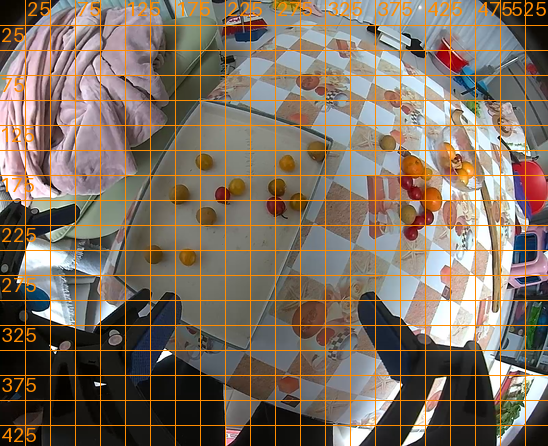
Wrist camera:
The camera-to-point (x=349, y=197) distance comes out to 276 mm.
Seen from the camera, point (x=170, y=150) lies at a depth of 261 mm.
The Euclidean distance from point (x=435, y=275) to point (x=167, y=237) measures 411 mm.
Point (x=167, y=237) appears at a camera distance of 269 mm.
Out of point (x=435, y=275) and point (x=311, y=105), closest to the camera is point (x=435, y=275).
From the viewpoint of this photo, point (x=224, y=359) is 251 mm away.
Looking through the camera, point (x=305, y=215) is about 244 mm away.
